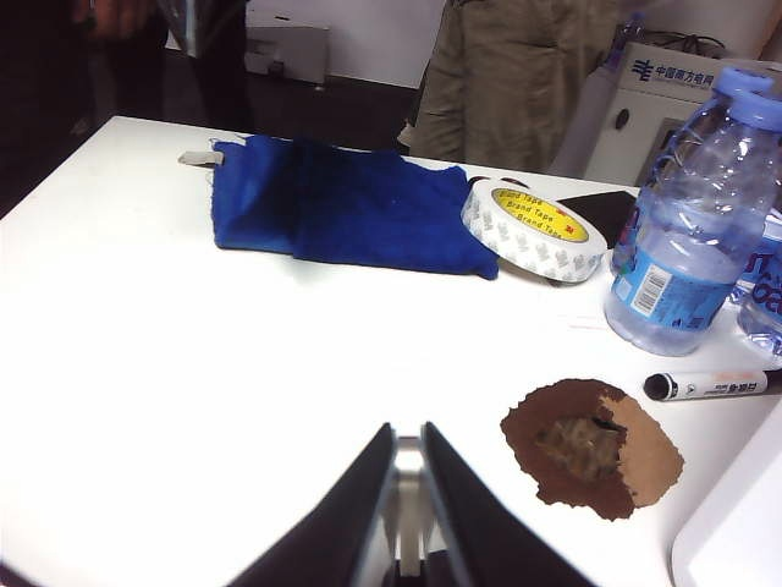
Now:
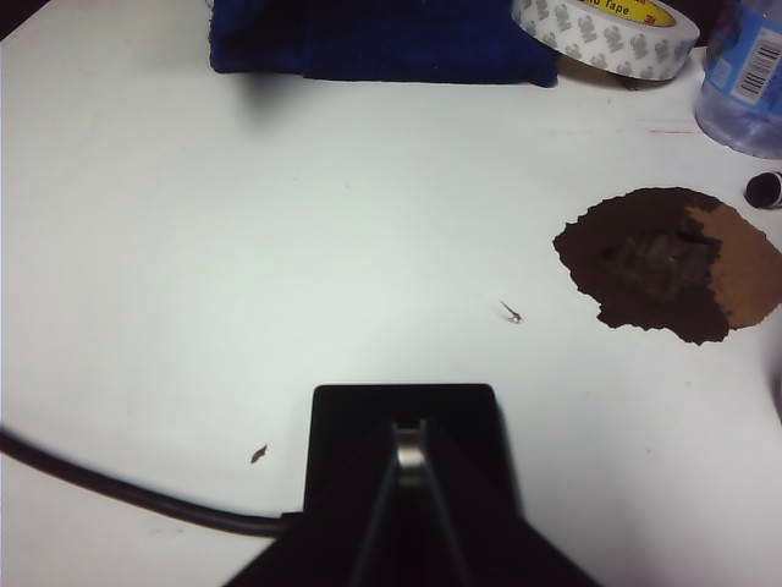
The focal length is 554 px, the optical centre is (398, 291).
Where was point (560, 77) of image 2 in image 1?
[500, 273]
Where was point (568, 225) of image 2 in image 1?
[511, 410]
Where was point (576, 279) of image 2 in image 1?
[518, 459]
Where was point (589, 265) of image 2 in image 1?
[528, 447]
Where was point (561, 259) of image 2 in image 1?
[507, 441]
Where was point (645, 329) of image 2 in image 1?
[572, 506]
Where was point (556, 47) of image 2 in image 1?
[498, 252]
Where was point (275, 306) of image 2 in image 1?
[278, 477]
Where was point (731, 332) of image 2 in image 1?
[635, 510]
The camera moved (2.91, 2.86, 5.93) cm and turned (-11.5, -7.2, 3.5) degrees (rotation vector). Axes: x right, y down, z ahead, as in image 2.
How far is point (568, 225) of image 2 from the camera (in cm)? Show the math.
Same point in image 1: (511, 410)
Lens distortion: small
Corrected for the turn = (511, 410) rotated by (11.5, 7.2, -3.5) degrees = (587, 290)
Parallax in y = 290 - 225 = 65 px
Pixels from centre = 290 - 291 = -1 px
Depth = (focal length * move down - pixels from centre * move ahead) / parallax = (554 * 2.86 - (-1) * 5.93) / 65 = (1584.44 - (-5.93)) / 65 = 1590.37 / 65 = 24.5 cm
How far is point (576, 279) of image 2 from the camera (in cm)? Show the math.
Same point in image 1: (518, 459)
Lens distortion: small
Corrected for the turn = (518, 459) rotated by (11.5, 7.2, -3.5) degrees = (594, 337)
Parallax in y = 337 - 279 = 58 px
Pixels from centre = 337 - 291 = 46 px
Depth = (focal length * move down - pixels from centre * move ahead) / parallax = (554 * 2.86 - 46 * 5.93) / 58 = (1584.44 - 272.78) / 58 = 1311.66 / 58 = 22.6 cm
